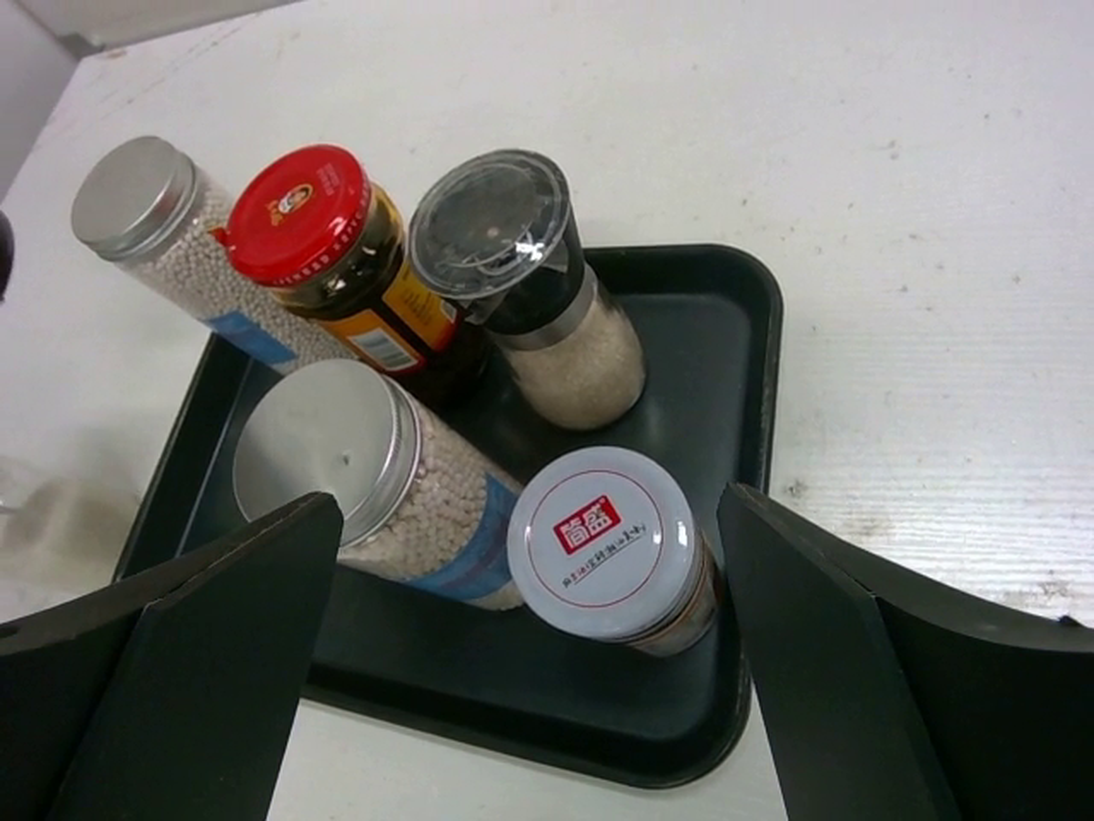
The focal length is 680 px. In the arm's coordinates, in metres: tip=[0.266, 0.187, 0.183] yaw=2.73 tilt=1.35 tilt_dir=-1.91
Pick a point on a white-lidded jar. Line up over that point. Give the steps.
White-lidded jar: pixel (612, 565)
Spot straight below the gripper: (612, 574)
Error right in the picture ≈ 0.001 m
Error up in the picture ≈ 0.004 m
Picture right, in the arm's axes = (cos(yaw), sin(yaw)) = (cos(2.73), sin(2.73)) = (-0.916, 0.400)
Picture up, in the arm's axes = (-sin(yaw), cos(yaw)) = (-0.400, -0.916)
Move = error right × picture right + error up × picture up = 0.001 × (-0.916, 0.400) + 0.004 × (-0.400, -0.916) = (-0.003, -0.003) m
New position = tip + move = (0.266, 0.187) + (-0.003, -0.003) = (0.263, 0.184) m
Length of the move = √((-0.003)² + (-0.003)²) = 0.004 m
Lined up to begin with (within 0.02 m)? 0.004 < 0.02, so yes
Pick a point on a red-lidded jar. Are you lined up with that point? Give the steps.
Red-lidded jar: pixel (313, 235)
Spot straight below the gripper: (612, 574)
Error right in the picture ≈ -0.097 m
Error up in the picture ≈ 0.128 m
Picture right, in the arm's axes = (cos(yaw), sin(yaw)) = (cos(2.73), sin(2.73)) = (-0.916, 0.400)
Picture up, in the arm's axes = (-sin(yaw), cos(yaw)) = (-0.400, -0.916)
Move = error right × picture right + error up × picture up = -0.097 × (-0.916, 0.400) + 0.128 × (-0.400, -0.916) = (0.038, -0.156) m
New position = tip + move = (0.266, 0.187) + (0.038, -0.156) = (0.304, 0.031) m
Length of the move = √(0.038² + (-0.156)²) = 0.161 m
Lined up (within 0.02 m)? 0.161 ≥ 0.02, so no
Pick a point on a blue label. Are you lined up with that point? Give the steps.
Blue label: pixel (233, 325)
Spot straight below the gripper: (612, 574)
Error right in the picture ≈ -0.191 m
Error up in the picture ≈ 0.145 m
Picture right, in the arm's axes = (cos(yaw), sin(yaw)) = (cos(2.73), sin(2.73)) = (-0.916, 0.400)
Picture up, in the arm's axes = (-sin(yaw), cos(yaw)) = (-0.400, -0.916)
Move = error right × picture right + error up × picture up = -0.191 × (-0.916, 0.400) + 0.145 × (-0.400, -0.916) = (0.117, -0.209) m
New position = tip + move = (0.266, 0.187) + (0.117, -0.209) = (0.383, -0.022) m
Length of the move = √(0.117² + (-0.209)²) = 0.240 m
Lined up (within 0.02 m)? 0.240 ≥ 0.02, so no
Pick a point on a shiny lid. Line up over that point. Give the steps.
Shiny lid: pixel (488, 223)
Spot straight below the gripper: (612, 574)
Error right in the picture ≈ -0.026 m
Error up in the picture ≈ 0.114 m
Picture right, in the arm's axes = (cos(yaw), sin(yaw)) = (cos(2.73), sin(2.73)) = (-0.916, 0.400)
Picture up, in the arm's axes = (-sin(yaw), cos(yaw)) = (-0.400, -0.916)
Move = error right × picture right + error up × picture up = -0.026 × (-0.916, 0.400) + 0.114 × (-0.400, -0.916) = (-0.022, -0.115) m
New position = tip + move = (0.266, 0.187) + (-0.022, -0.115) = (0.244, 0.072) m
Length of the move = √((-0.022)² + (-0.115)²) = 0.117 m
Lined up to begin with (within 0.02 m)? 0.117 ≥ 0.02, so no
